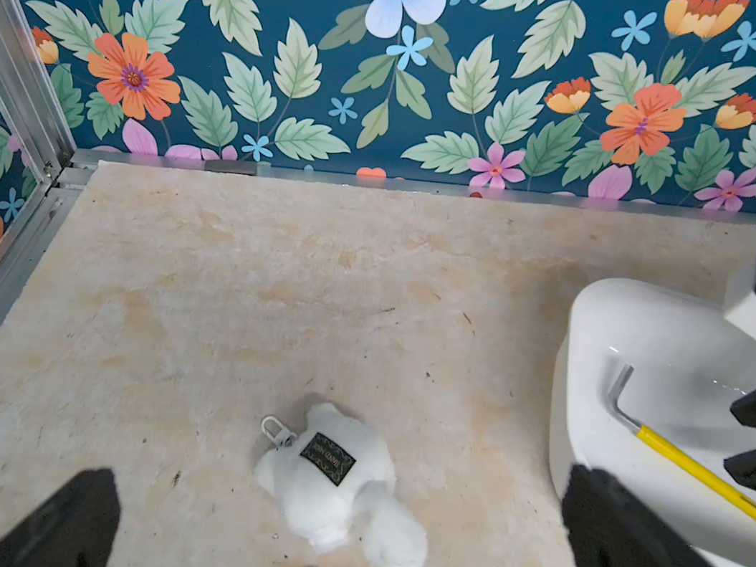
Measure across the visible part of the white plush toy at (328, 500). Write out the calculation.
Actual size ~ 6.7 cm
Endpoints: (285, 520), (395, 471)
Size in pixels = sqrt((395 - 285)**2 + (520 - 471)**2) = 120 px
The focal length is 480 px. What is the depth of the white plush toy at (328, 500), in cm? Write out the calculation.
Distance from the camera = focal length * actual size / size in pixels = 480 * 6.7 / 120 = 26.8 cm
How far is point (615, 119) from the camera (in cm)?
45.6
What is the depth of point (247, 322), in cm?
38.4
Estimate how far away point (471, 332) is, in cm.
39.0
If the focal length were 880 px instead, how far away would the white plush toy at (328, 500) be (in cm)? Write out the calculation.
Distance from the camera = focal length * actual size / size in pixels = 880 * 6.7 / 120 = 49.1 cm
